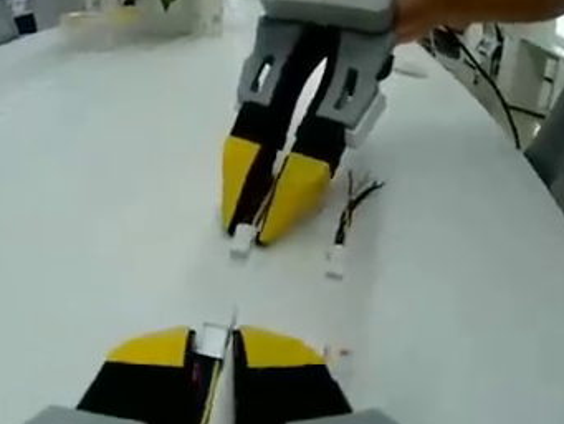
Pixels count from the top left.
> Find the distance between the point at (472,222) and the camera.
Around 0.21 m.
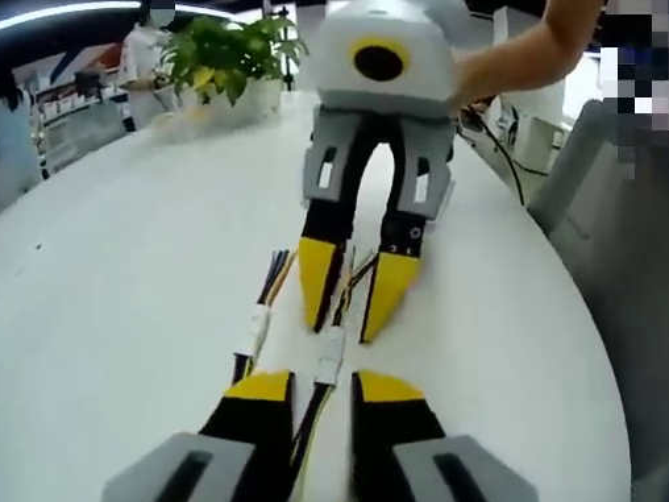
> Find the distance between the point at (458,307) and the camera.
Around 0.17 m.
